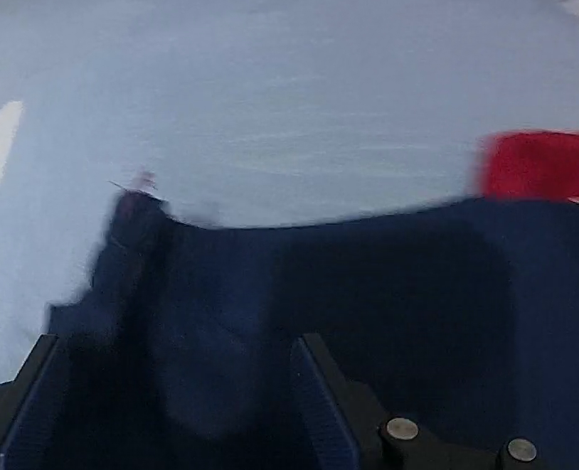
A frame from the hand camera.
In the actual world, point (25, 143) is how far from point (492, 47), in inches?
12.5 in
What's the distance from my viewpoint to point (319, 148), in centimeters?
21.1 cm
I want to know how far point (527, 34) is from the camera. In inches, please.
11.5 in
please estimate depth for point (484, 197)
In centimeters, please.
17.5 cm
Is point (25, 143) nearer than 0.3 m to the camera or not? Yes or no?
yes
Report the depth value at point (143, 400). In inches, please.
5.0 in
